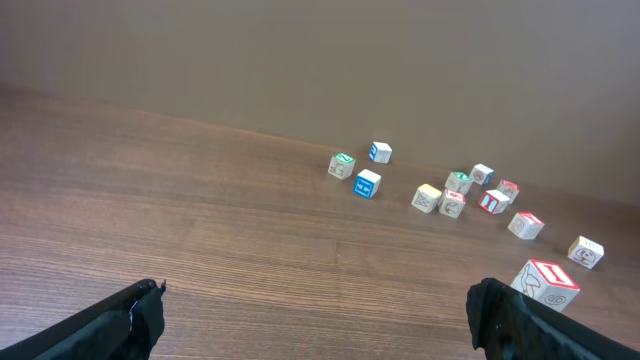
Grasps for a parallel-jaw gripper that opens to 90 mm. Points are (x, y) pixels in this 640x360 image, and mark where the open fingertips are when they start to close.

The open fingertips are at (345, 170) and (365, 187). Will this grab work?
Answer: No

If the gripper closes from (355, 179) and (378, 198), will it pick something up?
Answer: Yes

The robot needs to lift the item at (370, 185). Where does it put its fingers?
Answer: [[351, 181], [380, 195]]

